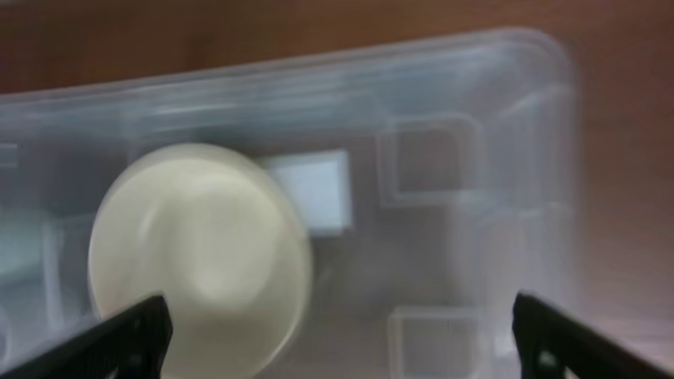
The forward distance from the fingertips along the gripper's pointing direction to the container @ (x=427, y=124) is 9.1 inches.
Compared with the jaws, the container is off to the right.
